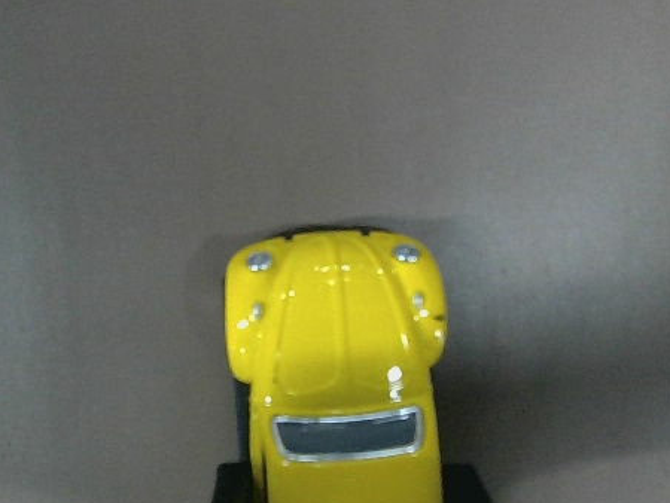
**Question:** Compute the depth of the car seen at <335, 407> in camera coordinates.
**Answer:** 0.137 m

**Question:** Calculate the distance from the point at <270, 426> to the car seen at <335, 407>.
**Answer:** 0.013 m

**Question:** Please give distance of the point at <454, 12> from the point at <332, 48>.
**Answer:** 0.030 m

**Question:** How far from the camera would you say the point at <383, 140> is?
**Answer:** 0.166 m

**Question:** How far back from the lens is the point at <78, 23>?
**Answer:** 0.156 m

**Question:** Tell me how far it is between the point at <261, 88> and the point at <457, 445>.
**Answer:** 0.101 m

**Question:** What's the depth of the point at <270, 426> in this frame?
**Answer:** 0.135 m

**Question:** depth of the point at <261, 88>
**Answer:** 0.162 m

